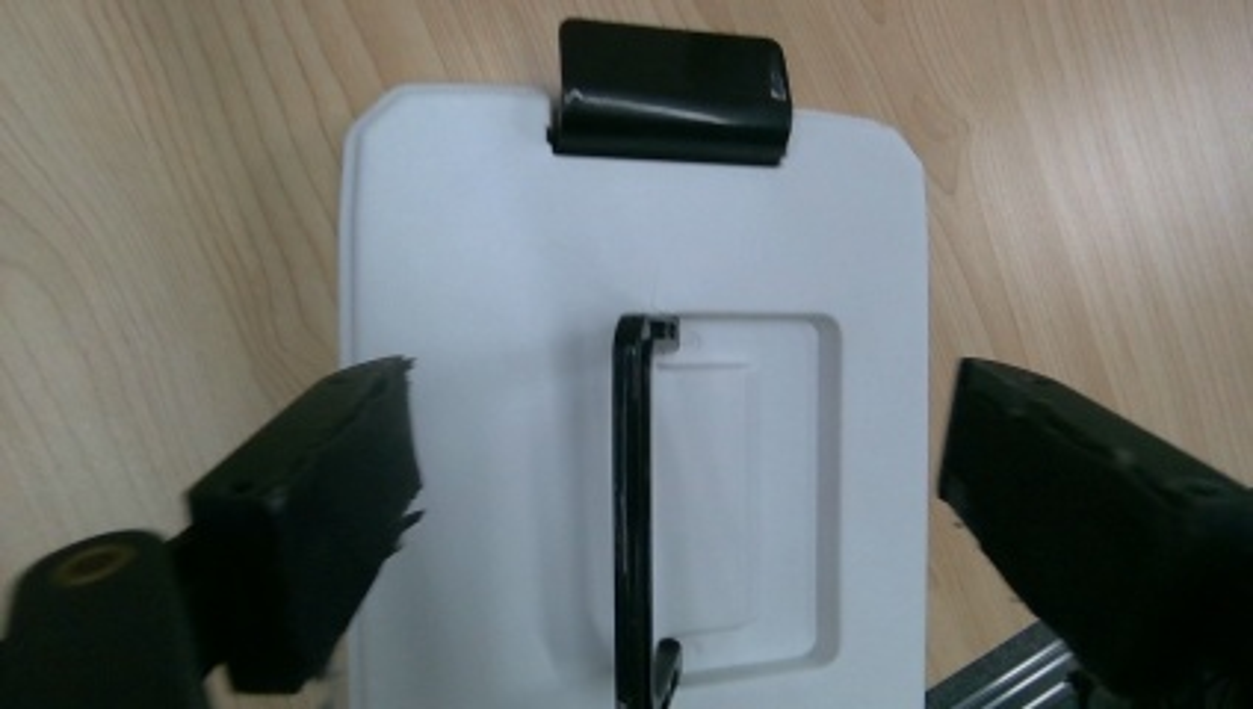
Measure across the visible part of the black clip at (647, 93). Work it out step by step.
Real span ~ 6.4 cm
Endpoints: (561, 85), (791, 108)
Span in pixels = sqrt((791 - 561)**2 + (108 - 85)**2) = 231 px
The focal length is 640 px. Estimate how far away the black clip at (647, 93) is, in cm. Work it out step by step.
Depth = focal length * real span / span in pixels = 640 * 6.4 / 231 = 17.7 cm
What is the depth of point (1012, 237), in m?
0.242
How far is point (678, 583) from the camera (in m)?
0.188
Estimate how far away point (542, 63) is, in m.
0.200
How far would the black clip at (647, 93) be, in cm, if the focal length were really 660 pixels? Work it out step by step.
Depth = focal length * real span / span in pixels = 660 * 6.4 / 231 = 18.3 cm
